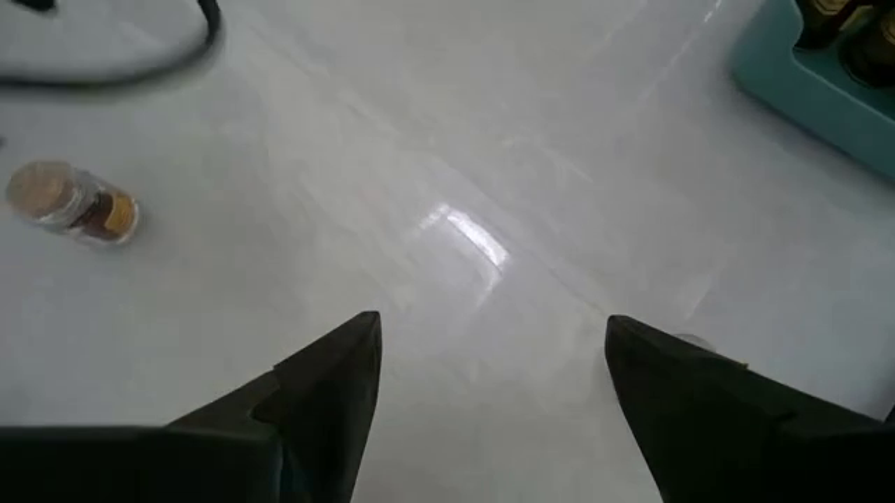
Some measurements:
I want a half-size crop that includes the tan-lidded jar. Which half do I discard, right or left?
right
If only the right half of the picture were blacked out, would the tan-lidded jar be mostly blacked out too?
no
